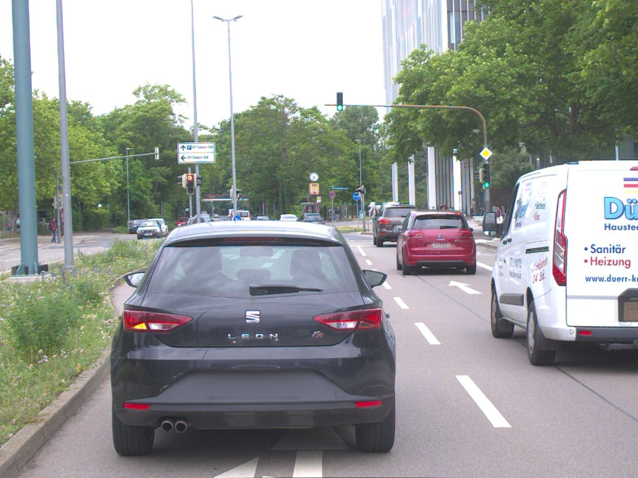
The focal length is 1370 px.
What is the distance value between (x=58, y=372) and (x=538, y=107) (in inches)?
2053

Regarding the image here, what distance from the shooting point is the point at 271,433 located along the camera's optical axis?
7.34m

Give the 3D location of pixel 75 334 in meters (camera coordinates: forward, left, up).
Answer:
(12.76, 2.26, -0.89)

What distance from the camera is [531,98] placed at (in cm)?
6100

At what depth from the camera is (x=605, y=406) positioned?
1073 centimetres

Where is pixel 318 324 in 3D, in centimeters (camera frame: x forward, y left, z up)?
(737, 1, -46)

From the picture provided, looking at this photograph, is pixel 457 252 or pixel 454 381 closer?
pixel 454 381

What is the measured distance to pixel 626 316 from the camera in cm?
1196

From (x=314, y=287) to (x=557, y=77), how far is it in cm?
5645

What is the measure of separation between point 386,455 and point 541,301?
572 centimetres

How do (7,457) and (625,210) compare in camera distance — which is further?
(625,210)

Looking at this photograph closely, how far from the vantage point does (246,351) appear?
7.30 m

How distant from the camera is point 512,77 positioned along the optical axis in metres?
61.3

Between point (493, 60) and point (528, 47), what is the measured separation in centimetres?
226

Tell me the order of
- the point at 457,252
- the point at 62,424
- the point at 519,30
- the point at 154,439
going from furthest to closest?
the point at 519,30 > the point at 457,252 > the point at 62,424 > the point at 154,439

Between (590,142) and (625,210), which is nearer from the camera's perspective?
(625,210)

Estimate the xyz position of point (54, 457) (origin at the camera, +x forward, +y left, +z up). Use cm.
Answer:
(864, 166, -137)

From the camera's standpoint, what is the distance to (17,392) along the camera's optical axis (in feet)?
33.9

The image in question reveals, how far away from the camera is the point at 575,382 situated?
12300 millimetres

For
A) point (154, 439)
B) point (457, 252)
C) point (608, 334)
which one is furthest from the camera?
point (457, 252)

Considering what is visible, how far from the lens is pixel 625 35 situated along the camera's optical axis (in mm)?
36910

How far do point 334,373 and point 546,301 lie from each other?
6.11m

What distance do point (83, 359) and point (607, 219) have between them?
484 cm
